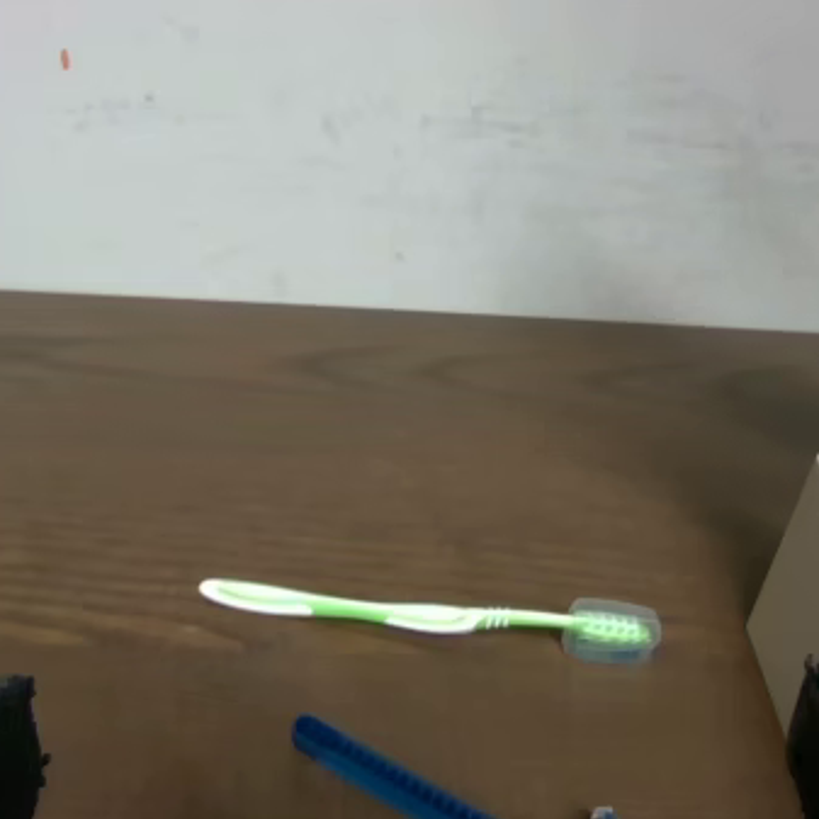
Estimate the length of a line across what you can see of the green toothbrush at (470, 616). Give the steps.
Physical size ≈ 19.3 cm
Endpoints: (200, 586), (656, 637)
Size in pixels = √((656 − 200)² + (637 − 586)²) = 459 px
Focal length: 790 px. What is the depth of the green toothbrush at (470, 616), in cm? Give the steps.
Depth = focal length × physical size / size in pixels = 790 × 19.3 / 459 = 33.2 cm
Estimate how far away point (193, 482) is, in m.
0.41
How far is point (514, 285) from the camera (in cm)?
61.0
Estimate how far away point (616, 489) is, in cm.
43.2
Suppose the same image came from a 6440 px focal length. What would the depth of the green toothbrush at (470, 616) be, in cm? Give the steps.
Depth = focal length × physical size / size in pixels = 6440 × 19.3 / 459 = 270.8 cm
